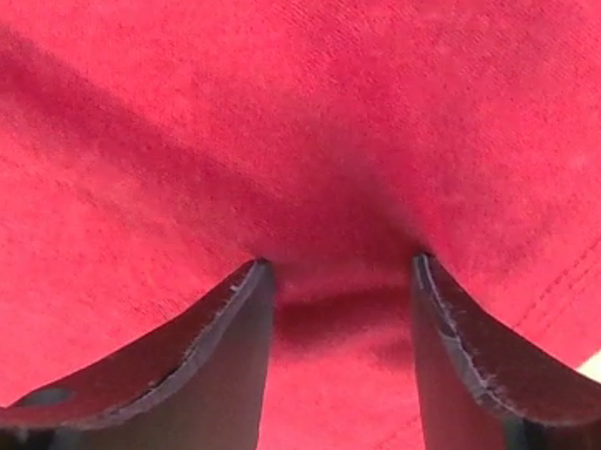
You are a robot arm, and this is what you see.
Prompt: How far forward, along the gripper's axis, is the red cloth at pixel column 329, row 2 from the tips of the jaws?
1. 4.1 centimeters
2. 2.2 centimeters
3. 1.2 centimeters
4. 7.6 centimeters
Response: 2

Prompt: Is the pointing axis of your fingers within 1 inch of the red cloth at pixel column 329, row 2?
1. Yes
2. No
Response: 2

